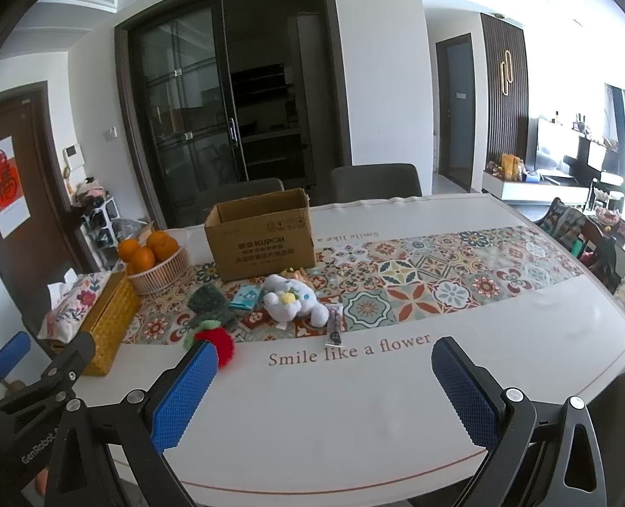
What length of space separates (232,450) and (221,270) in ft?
1.311

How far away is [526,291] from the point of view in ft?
1.420

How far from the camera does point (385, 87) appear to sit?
137.1 cm

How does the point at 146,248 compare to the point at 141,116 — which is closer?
the point at 146,248

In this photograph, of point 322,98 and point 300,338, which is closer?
point 300,338

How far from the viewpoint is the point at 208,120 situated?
5.046 ft

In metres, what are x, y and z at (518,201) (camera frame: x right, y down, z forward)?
(2.202, -0.600, 2.134)

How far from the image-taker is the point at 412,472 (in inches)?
8.57

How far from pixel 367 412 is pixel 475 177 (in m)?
3.199

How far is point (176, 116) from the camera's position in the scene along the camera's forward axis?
1.489 metres

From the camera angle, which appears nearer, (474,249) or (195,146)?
(474,249)

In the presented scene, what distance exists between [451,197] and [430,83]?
1047 mm

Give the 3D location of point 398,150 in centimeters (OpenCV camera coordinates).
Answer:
(57.1, -70.2, 160.5)

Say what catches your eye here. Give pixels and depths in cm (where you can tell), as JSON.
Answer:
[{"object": "green tuft", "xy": [209, 324], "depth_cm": 39.9}, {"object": "floral tissue cover", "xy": [77, 303]}, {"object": "dark green knitted cloth", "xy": [210, 302], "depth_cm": 50.2}, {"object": "open cardboard box", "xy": [261, 238], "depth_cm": 55.4}, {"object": "small teal packet", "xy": [247, 298], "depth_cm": 50.4}, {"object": "white plush toy", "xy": [293, 300], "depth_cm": 44.4}]

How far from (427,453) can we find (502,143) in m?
3.181

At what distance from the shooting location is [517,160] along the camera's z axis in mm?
1966

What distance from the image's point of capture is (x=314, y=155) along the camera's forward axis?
1.840 metres

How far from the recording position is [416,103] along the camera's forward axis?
142.1 cm
